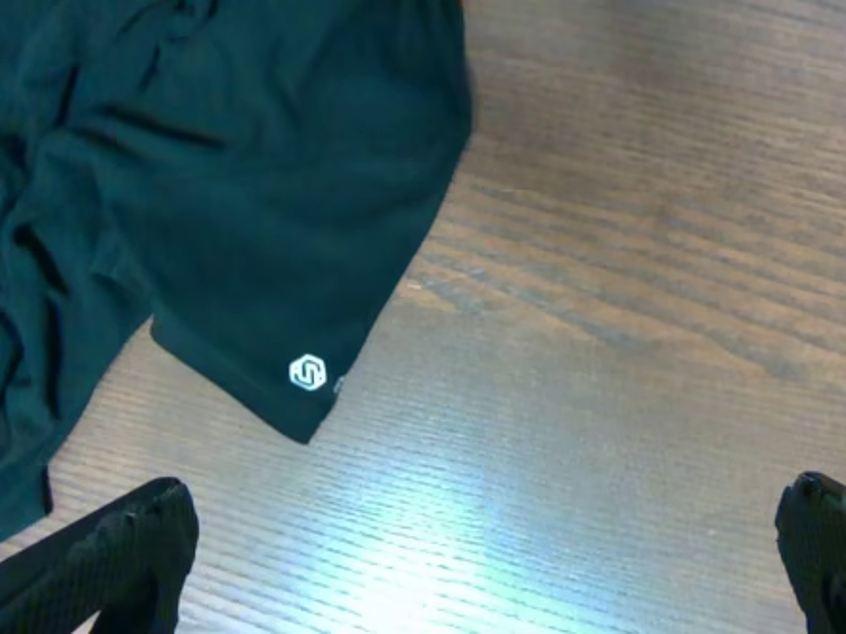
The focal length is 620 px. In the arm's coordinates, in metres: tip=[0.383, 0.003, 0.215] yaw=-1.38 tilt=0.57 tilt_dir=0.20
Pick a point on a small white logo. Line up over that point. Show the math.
Small white logo: pixel (307, 368)
Going straight down, the gripper lands at: (490, 407)
Error right in the picture ≈ -0.092 m
Error up in the picture ≈ 0.019 m
Picture right, in the arm's axes = (cos(yaw), sin(yaw)) = (cos(-1.38), sin(-1.38)) = (0.190, -0.982)
Picture up, in the arm's axes = (-sin(yaw), cos(yaw)) = (0.982, 0.190)
Move = error right × picture right + error up × picture up = -0.092 × (0.190, -0.982) + 0.019 × (0.982, 0.190) = (0.001, 0.094) m
Goal = tip + move = (0.383, 0.003) + (0.001, 0.094) = (0.384, 0.097) m
Length of the move = √(0.001² + 0.094²) = 0.094 m
Already lined up (within 0.02 m)? 0.094 ≥ 0.02, so no
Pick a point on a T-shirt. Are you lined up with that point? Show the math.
T-shirt: pixel (171, 113)
Going straight down, the gripper lands at: (490, 407)
Error right in the picture ≈ -0.168 m
Error up in the picture ≈ 0.151 m
Picture right, in the arm's axes = (cos(yaw), sin(yaw)) = (cos(-1.38), sin(-1.38)) = (0.190, -0.982)
Picture up, in the arm's axes = (-sin(yaw), cos(yaw)) = (0.982, 0.190)
Move = error right × picture right + error up × picture up = -0.168 × (0.190, -0.982) + 0.151 × (0.982, 0.190) = (0.116, 0.194) m
Goal = tip + move = (0.383, 0.003) + (0.116, 0.194) = (0.499, 0.197) m
Length of the move = √(0.116² + 0.194²) = 0.226 m
Lined up (within 0.02 m)? 0.226 ≥ 0.02, so no
